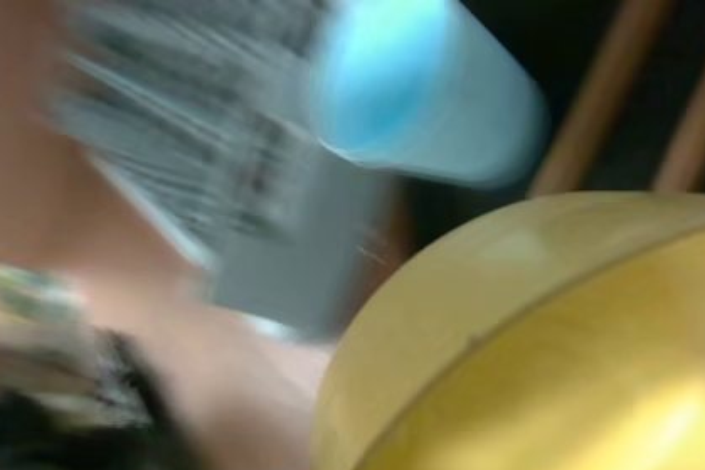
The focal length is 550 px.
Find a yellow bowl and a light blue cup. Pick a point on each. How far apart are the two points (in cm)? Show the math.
Yellow bowl: at (581, 432), depth ≈ 13.6 cm
Light blue cup: at (431, 112), depth ≈ 20.5 cm
Gap across the image ≈ 10.6 cm
Depth gap = 20.5 - 13.6 = 6.9 cm
Straight-line distance = √(gap across the image² + depth gap²) = √(10.6² + 6.9²) = 12.6 cm
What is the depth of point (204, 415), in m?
0.484
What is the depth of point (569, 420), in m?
0.136
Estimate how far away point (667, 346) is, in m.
0.126
